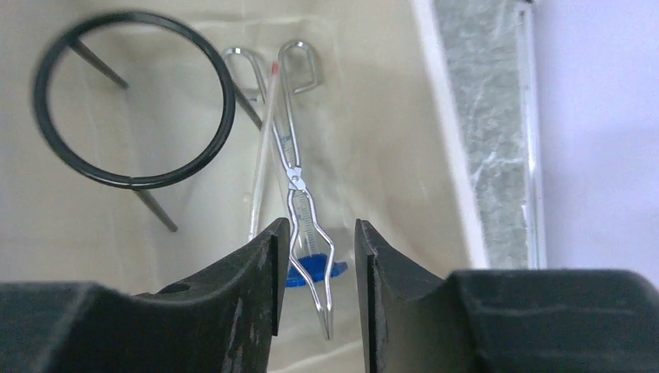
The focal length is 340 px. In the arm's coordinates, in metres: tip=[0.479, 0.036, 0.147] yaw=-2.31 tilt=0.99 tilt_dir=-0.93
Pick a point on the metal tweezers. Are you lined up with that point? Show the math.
Metal tweezers: pixel (291, 165)
Where the gripper would land if lowered straight down: (284, 221)
Error right in the image ~ 0.004 m
Error up in the image ~ 0.049 m
Image right, in the arm's axes = (cos(yaw), sin(yaw)) = (cos(-2.31), sin(-2.31)) = (-0.674, -0.739)
Image up, in the arm's axes = (-sin(yaw), cos(yaw)) = (0.739, -0.674)
Move = error right * image right + error up * image up = 0.004 * (-0.674, -0.739) + 0.049 * (0.739, -0.674) = (0.034, -0.036) m
Target = tip + move = (0.479, 0.036) + (0.034, -0.036) = (0.513, 0.000) m
Length of the move = sqrt(0.034**2 + (-0.036)**2) = 0.050 m
Lined up (within 0.02 m)? 0.050 >= 0.02, so no
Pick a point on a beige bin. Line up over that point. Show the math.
Beige bin: pixel (378, 128)
Where the gripper would land if lowered straight down: (284, 221)
Error right in the image ~ 0.053 m
Error up in the image ~ 0.065 m
Image right, in the arm's axes = (cos(yaw), sin(yaw)) = (cos(-2.31), sin(-2.31)) = (-0.674, -0.739)
Image up, in the arm's axes = (-sin(yaw), cos(yaw)) = (0.739, -0.674)
Move = error right * image right + error up * image up = 0.053 * (-0.674, -0.739) + 0.065 * (0.739, -0.674) = (0.012, -0.083) m
Target = tip + move = (0.479, 0.036) + (0.012, -0.083) = (0.491, -0.047) m
Length of the move = sqrt(0.012**2 + (-0.083)**2) = 0.084 m
Already lined up (within 0.02 m)? 0.084 >= 0.02, so no
